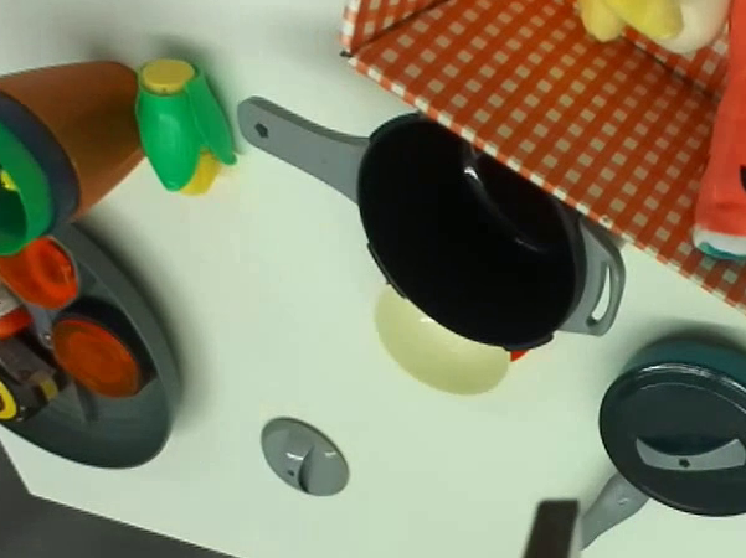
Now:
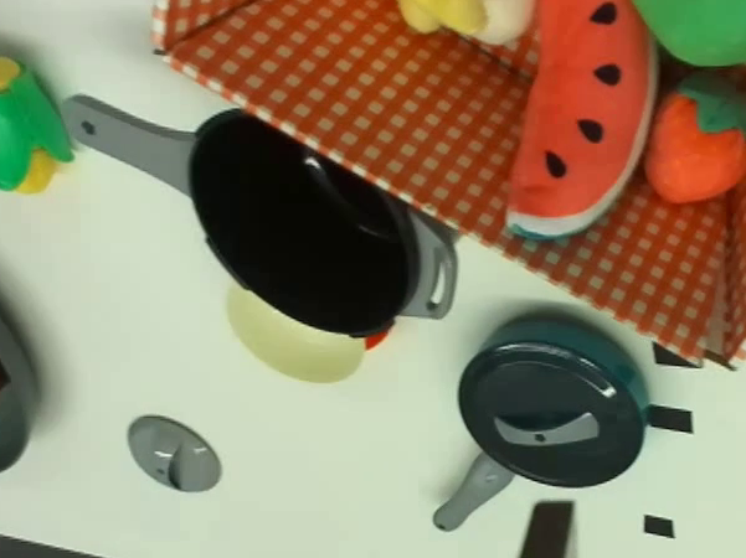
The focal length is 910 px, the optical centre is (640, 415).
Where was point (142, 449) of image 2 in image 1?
[274, 450]
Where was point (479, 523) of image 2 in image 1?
[606, 544]
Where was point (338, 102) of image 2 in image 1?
[517, 108]
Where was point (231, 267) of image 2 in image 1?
[389, 273]
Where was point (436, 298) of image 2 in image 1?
[597, 314]
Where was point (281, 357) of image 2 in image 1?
[423, 367]
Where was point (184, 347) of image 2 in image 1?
[324, 352]
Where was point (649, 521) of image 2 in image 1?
out of view
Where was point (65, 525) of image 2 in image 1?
[192, 519]
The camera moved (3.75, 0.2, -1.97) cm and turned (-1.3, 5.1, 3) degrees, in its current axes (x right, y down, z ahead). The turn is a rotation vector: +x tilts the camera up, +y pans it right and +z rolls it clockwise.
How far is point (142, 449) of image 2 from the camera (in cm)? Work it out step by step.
In image 1: (274, 450)
Lens distortion: small
With the camera's turn undone = (274, 450) rotated by (1.3, -5.1, -3) degrees = (178, 452)
Disparity in x = 178 - 142 = 36 px
Pixels from centre = 178 - 640 = -462 px
Depth = (focal length × move right - pixels from centre × move ahead) / disparity = (910 × 3.75 - (-462) × (-1.97)) / 36 = (3412.5 - 910.14) / 36 = 2502.36 / 36 = 69.5 cm
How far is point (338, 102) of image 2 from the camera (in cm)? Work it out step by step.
In image 1: (517, 108)
Lens distortion: small
With the camera's turn undone = (517, 108) rotated by (1.3, -5.1, -3) degrees = (415, 89)
Disparity in x = 415 - 338 = 77 px
Pixels from centre = 415 - 640 = -225 px
Depth = (focal length × move right - pixels from centre × move ahead) / disparity = (910 × 3.75 - (-225) × (-1.97)) / 77 = (3412.5 - 443.25) / 77 = 2969.25 / 77 = 38.6 cm
